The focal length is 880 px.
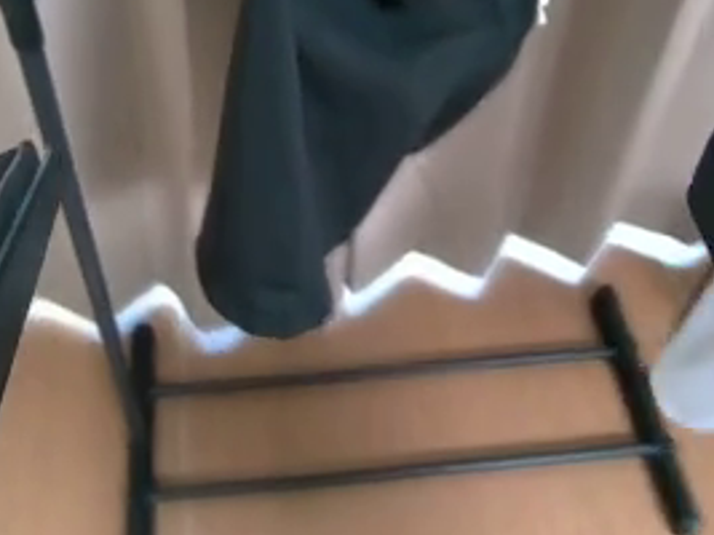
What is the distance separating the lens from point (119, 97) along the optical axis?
1046mm

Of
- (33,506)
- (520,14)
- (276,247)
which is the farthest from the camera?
(33,506)

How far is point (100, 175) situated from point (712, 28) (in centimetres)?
84.1

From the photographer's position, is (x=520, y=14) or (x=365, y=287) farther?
(x=365, y=287)

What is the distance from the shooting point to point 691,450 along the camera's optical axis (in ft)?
4.42

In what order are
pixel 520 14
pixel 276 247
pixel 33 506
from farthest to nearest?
pixel 33 506 > pixel 520 14 > pixel 276 247

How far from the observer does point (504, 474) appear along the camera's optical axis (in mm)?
1304

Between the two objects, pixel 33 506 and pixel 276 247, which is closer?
pixel 276 247

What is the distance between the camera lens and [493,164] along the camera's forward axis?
1.24 m

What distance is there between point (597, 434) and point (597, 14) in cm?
62.0

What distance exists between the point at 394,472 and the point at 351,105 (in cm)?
76.9

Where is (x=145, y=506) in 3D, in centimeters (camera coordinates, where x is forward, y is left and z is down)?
(122.5, 29.5, 33.1)

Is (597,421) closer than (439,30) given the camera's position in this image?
No

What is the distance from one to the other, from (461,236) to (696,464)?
0.48 meters

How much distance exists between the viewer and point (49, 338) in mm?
1386

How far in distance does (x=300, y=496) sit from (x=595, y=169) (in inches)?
25.28

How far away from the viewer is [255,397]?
1.35 metres

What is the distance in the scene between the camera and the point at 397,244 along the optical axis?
55.58 inches

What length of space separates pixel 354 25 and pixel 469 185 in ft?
2.46

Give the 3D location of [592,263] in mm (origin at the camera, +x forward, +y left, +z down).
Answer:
(1512, -398, -10)

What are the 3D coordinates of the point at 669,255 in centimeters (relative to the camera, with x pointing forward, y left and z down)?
(155.6, -54.4, -2.4)

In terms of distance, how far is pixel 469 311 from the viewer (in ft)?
4.82

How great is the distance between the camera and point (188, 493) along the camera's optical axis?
1243 mm
